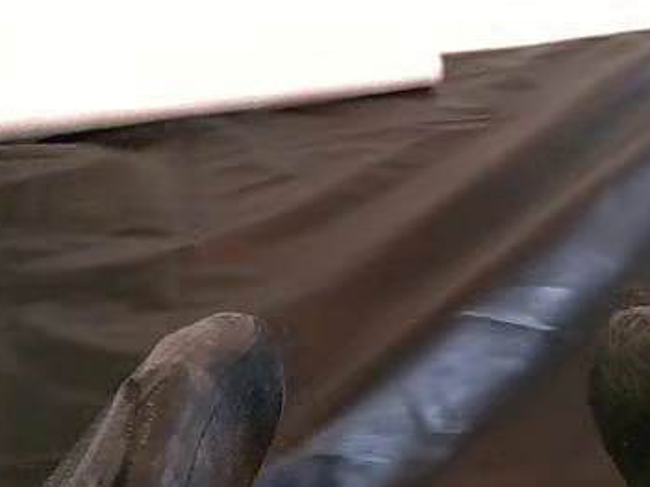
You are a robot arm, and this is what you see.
Q: camera to the black cover located at column 556, row 280 distance pls
Options: 27.9 cm | 88.4 cm | 157.2 cm | 49.7 cm
A: 27.9 cm
Q: For this image, is point column 360, row 187 less than 20 cm away from the camera?
Options: Yes | No
A: No
Q: What's the depth of point column 106, row 100 in this frame?
Options: 50.4 cm | 95.3 cm
A: 50.4 cm
Q: Has point column 376, row 95 got more than 30 cm of space between it and the camera?
Options: Yes | No
A: Yes
Q: From this vantage point, how far off is point column 565, row 113?
Options: 46.8 cm | 86.4 cm
A: 46.8 cm
